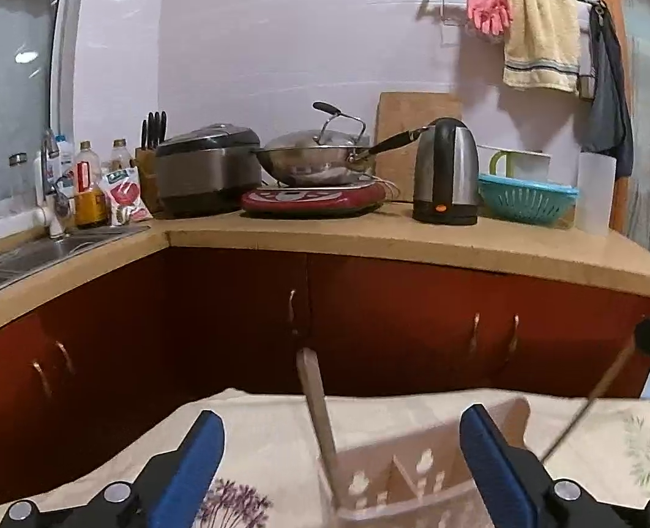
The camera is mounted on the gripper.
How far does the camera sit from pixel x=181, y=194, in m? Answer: 0.936 m
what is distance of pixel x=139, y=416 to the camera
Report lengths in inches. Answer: 28.9 in
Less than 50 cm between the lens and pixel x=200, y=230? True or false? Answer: false
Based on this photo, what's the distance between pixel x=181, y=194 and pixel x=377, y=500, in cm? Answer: 88.5 cm
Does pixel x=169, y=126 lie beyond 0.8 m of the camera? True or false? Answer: true
